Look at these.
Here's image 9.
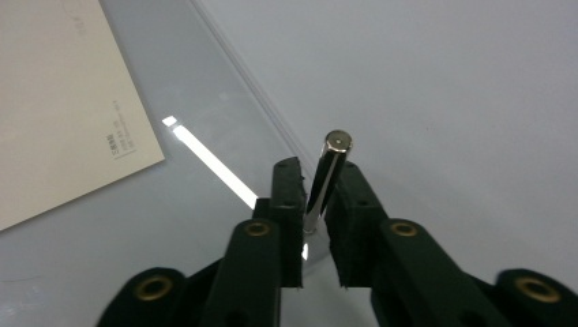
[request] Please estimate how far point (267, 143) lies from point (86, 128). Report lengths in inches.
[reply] Approx. 3.4 inches.
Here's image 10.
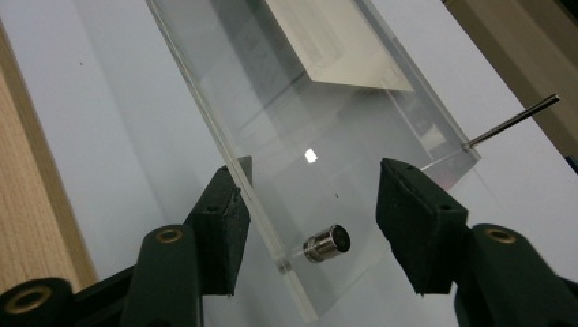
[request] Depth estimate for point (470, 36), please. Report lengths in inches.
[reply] Approx. 49.5 inches.
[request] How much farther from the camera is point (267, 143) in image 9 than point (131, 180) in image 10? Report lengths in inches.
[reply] 1.2 inches.
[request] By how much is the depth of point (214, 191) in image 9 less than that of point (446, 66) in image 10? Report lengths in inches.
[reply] 7.6 inches.
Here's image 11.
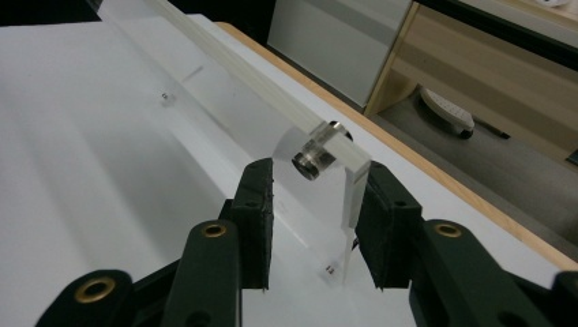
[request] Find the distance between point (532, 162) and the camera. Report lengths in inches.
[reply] Approx. 65.3 inches.
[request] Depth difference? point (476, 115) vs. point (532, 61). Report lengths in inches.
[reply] Approx. 7.6 inches.
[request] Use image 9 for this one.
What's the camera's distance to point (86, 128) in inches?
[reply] Approx. 5.5 inches.
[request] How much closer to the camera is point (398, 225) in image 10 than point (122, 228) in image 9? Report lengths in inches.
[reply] 1.4 inches.
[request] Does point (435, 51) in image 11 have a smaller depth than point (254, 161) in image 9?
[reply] No.
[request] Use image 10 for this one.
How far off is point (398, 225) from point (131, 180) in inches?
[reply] Approx. 3.7 inches.
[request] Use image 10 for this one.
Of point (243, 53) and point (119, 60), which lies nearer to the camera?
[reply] Point (119, 60).
